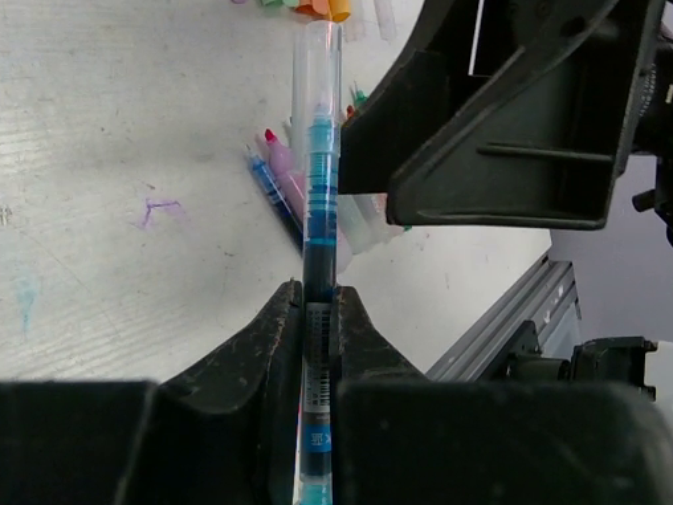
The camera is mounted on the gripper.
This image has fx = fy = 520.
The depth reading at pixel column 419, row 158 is 149 millimetres.
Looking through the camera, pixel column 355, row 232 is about 357 millimetres away.
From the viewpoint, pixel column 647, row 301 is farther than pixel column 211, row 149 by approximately 444 millimetres.
